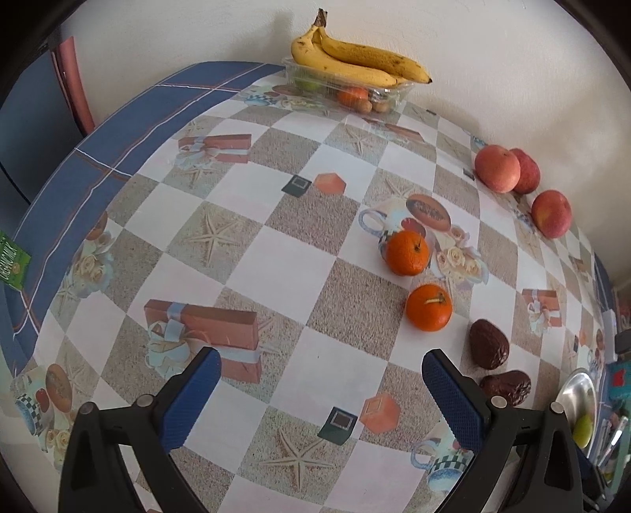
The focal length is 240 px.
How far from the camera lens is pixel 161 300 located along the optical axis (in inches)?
6.23

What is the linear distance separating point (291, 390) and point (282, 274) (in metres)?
0.085

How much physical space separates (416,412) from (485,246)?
187mm

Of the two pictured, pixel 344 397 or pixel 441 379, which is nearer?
pixel 441 379

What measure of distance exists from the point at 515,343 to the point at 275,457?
0.247 m

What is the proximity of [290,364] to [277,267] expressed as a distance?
2.88 inches

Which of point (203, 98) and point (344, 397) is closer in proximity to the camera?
point (344, 397)

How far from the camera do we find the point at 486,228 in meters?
0.229

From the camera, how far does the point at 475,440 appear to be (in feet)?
0.176

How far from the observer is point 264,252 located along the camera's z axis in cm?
18.7

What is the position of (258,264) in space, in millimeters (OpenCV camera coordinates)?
(-47, -10, 182)

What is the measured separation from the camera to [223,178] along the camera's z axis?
0.688 feet

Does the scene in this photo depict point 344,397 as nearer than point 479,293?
Yes

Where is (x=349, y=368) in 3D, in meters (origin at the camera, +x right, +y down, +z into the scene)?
(0.021, 0.064, 0.161)

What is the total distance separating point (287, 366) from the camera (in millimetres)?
156

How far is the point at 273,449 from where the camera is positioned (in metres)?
0.131

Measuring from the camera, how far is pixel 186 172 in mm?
208
